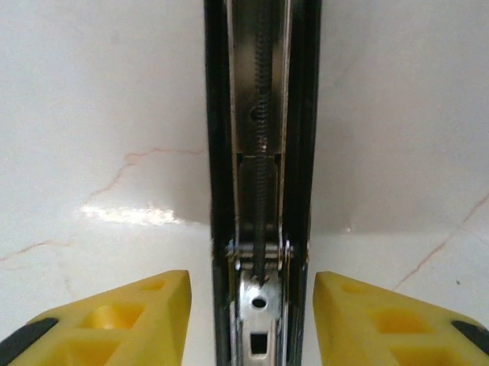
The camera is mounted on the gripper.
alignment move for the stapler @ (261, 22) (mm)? 1 mm right / 71 mm up
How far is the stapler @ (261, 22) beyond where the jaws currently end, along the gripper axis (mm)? 5 mm
